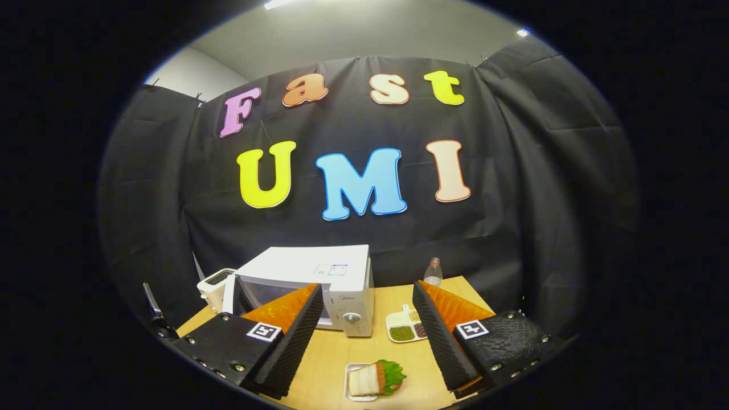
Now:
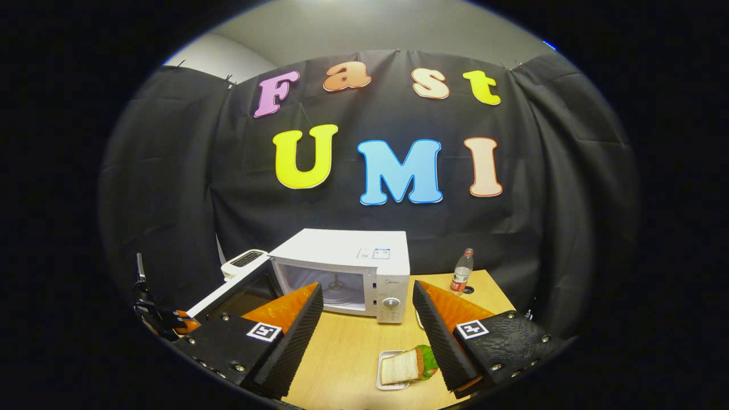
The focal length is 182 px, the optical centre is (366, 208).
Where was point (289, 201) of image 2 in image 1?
[256, 221]
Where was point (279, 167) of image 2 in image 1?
[243, 187]
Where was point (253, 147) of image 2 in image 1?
[220, 167]
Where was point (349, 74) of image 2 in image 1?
[307, 87]
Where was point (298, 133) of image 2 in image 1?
[259, 152]
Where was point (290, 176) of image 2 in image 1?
[253, 195]
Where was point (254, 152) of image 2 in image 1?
[221, 172]
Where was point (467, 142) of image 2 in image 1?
[429, 147]
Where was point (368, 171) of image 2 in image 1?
[328, 186]
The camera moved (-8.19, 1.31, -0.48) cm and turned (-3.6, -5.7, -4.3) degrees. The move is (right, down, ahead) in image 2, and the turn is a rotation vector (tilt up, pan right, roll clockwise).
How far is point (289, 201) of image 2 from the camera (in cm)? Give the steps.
In image 1: (256, 221)
Lens distortion: too large to triangulate
Depth by eye ≈ 77.0 cm
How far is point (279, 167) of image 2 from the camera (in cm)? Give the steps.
In image 1: (243, 187)
Lens distortion: too large to triangulate
Depth by eye ≈ 73.6 cm
